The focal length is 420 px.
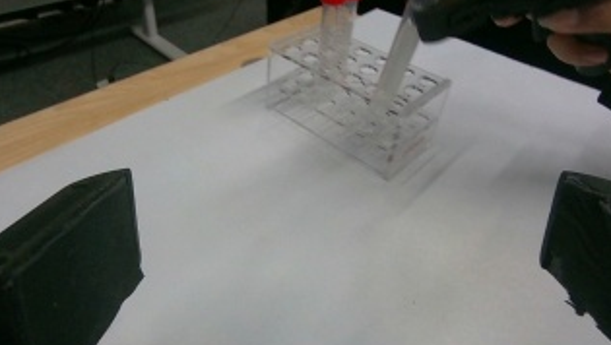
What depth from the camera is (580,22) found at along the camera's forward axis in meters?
0.245

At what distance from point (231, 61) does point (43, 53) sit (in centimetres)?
155.8

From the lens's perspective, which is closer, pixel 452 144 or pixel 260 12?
pixel 452 144

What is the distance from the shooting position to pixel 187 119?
0.421 meters

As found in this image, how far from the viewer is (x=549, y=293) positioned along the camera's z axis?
301mm

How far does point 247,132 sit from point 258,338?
0.210 meters

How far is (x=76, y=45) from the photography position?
1.779 meters

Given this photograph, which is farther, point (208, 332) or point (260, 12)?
point (260, 12)

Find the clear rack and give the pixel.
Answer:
(363, 105)

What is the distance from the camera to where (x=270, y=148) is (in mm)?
397

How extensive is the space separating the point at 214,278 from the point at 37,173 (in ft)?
0.613

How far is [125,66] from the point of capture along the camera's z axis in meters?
1.684

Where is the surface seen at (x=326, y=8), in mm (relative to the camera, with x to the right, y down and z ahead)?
(19, -144, 371)

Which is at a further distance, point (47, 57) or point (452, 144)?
point (47, 57)

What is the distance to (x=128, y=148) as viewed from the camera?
1.251ft

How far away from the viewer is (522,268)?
1.035 ft

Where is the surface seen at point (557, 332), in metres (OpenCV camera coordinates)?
(0.167, 0.106, 0.278)

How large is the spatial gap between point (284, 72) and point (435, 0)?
21.3 cm
